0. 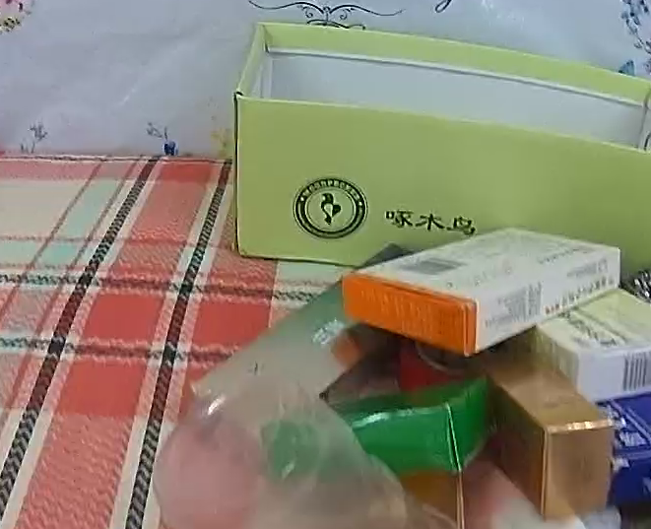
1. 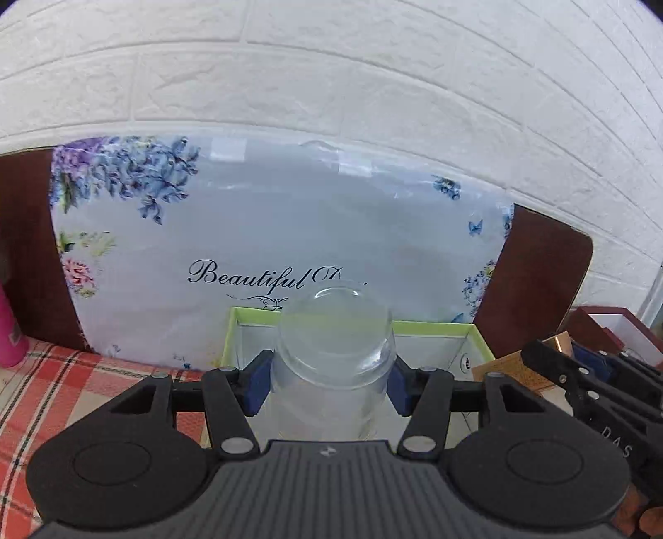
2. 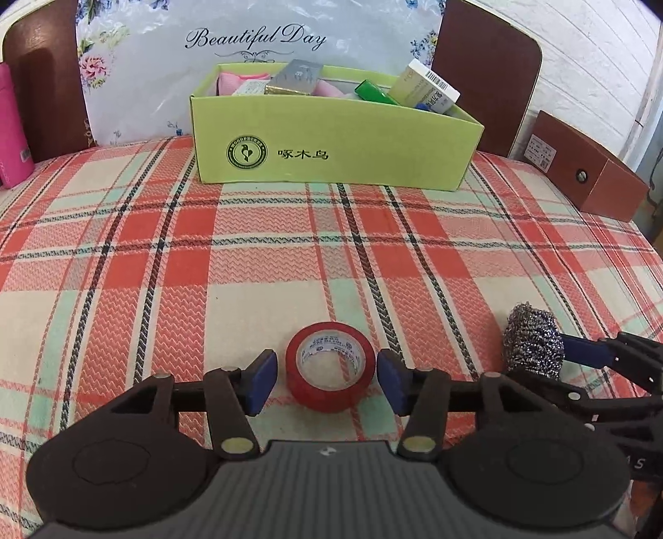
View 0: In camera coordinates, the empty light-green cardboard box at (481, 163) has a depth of 35.1 cm.
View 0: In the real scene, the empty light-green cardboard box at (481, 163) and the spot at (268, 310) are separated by 12.6 cm, point to point.
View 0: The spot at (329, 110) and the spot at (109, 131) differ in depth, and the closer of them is the spot at (329, 110).
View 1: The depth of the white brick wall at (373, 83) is 23.2 cm.
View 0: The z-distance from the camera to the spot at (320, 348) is 29.4 cm.
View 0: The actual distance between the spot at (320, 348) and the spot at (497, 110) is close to 27.7 cm.
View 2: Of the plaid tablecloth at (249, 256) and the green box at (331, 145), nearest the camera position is the plaid tablecloth.
